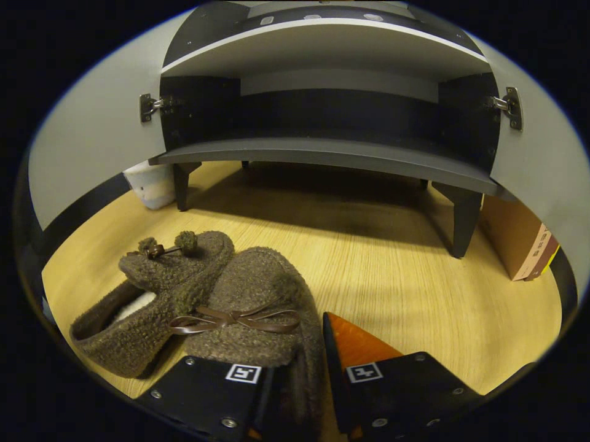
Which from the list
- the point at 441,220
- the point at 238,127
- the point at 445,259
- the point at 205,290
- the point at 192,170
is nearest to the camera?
the point at 205,290

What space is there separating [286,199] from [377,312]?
0.250 m

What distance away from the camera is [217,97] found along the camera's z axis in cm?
34.5

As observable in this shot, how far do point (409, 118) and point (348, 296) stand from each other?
43.1 cm

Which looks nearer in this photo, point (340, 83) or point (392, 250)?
point (392, 250)

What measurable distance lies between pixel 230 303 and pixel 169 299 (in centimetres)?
4.9

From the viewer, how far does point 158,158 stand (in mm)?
253

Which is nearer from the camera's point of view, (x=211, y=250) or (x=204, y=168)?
(x=211, y=250)

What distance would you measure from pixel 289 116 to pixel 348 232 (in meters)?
0.376

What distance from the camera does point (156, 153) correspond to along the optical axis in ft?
0.844

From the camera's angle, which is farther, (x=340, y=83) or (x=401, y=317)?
(x=340, y=83)

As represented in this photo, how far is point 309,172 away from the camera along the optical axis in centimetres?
45.0

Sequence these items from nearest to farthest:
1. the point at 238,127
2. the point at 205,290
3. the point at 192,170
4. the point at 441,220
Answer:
the point at 205,290, the point at 441,220, the point at 192,170, the point at 238,127

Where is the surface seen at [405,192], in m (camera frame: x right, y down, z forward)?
(0.217, -0.066, 0.341)

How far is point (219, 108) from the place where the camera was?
372 millimetres

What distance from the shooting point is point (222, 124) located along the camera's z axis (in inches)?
16.07

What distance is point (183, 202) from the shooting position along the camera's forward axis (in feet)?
1.072

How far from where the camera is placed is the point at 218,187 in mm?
414

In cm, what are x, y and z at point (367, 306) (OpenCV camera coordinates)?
(6.5, 8.8, 15.4)

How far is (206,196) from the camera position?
383 millimetres

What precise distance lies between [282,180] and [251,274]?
1.010 ft

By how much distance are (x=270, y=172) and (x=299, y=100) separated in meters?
0.222

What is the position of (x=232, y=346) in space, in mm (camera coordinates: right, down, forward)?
(-36, 80, 85)
